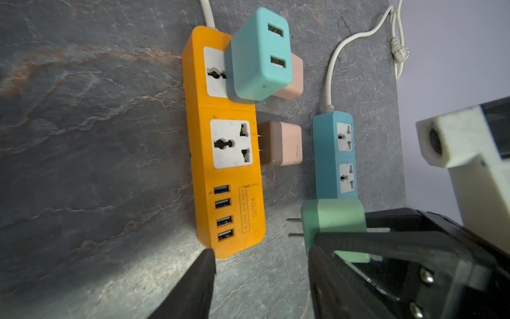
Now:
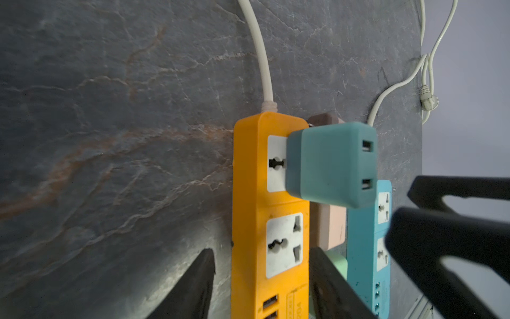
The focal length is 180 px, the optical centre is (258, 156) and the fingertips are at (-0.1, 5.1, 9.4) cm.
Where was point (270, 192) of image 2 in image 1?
[211, 96]
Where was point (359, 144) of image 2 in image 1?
[263, 24]
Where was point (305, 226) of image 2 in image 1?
[253, 134]
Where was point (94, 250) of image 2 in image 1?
[59, 139]
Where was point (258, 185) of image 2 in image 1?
[197, 87]
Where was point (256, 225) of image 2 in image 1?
[200, 121]
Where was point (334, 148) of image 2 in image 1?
[248, 36]
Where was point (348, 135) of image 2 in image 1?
[254, 20]
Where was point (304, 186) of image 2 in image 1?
[236, 82]
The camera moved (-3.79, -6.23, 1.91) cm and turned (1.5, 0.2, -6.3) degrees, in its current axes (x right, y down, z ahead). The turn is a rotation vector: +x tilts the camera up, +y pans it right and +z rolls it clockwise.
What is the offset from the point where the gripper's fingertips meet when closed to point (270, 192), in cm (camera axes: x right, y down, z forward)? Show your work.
Same point in image 1: (211, 96)
Lens distortion: small
Without the rotation = (211, 96) rotated by (-1.5, -0.2, 6.3) degrees = (217, 96)
Parallax in y = 96 - 192 = -96 px
Pixels from centre = 96 - 156 = -60 px
Depth = (focal length * move down - pixels from centre * move ahead) / parallax = (180 * (-6.23) - (-60) * 1.91) / (-96) = (-1121.4 - (-114.6)) / (-96) = -1006.8 / (-96) = 10.5 cm
Right of the camera ~ 0.7 cm
Down from the camera ~ 1.9 cm
From the fingertips = (right, down, depth) - fingertips = (0.7, 1.9, 10.5) - (-0.1, 5.1, 9.4) = (0.8, -3.2, 1.1) cm
Would the fingertips close on that exact spot? no
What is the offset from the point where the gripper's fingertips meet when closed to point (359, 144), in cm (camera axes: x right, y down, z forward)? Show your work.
Same point in image 1: (263, 24)
Lens distortion: small, but non-square pixels can throw off triangulation
Depth by eye ~ 8.6 cm
Right of the camera = (x - centre x) * depth / focal length = (359 - 258) * 8.6 / 180 = 4.8 cm
Down from the camera = (y - centre y) * depth / focal length = (144 - 156) * 8.6 / 180 = -0.6 cm
From the fingertips = (right, down, depth) - fingertips = (4.8, -0.6, 8.6) - (-0.1, 5.1, 9.4) = (4.9, -5.7, -0.8) cm
Would the fingertips close on that exact spot? no
